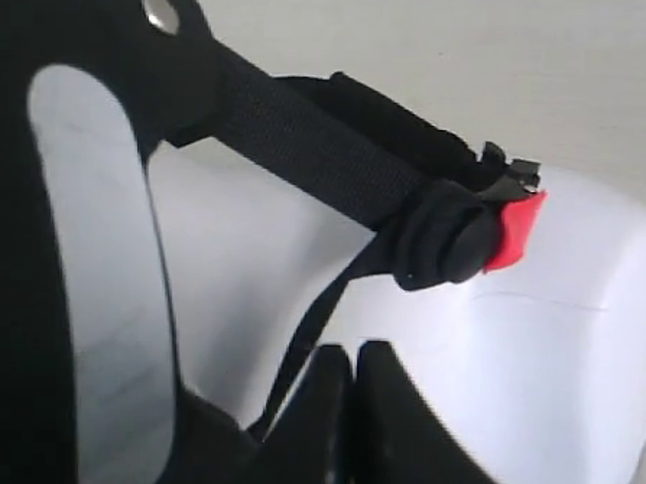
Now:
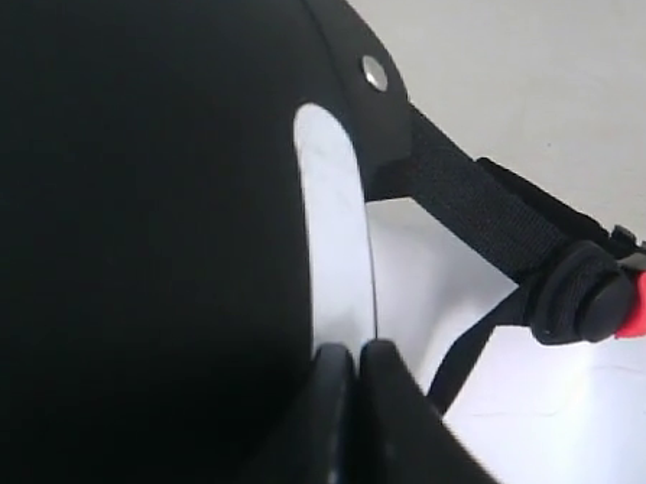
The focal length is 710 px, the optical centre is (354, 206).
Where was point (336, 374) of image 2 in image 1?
on the gripper
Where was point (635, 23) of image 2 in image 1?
out of view
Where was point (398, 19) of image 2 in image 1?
out of view
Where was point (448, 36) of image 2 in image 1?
out of view
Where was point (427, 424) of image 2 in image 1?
on the gripper
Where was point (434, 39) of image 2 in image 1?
out of view
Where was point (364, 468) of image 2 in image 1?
on the gripper
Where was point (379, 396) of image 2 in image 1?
on the gripper
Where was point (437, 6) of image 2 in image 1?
out of view
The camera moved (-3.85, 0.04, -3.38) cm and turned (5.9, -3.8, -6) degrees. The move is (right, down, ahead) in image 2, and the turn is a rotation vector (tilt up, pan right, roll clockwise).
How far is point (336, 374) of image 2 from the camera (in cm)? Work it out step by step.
Same point in image 1: it moves with the camera, so can't triangulate
Depth by eye: about 10.2 cm
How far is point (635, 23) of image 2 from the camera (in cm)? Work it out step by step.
Same point in image 1: out of view, so can't triangulate
Depth by eye: about 43.0 cm
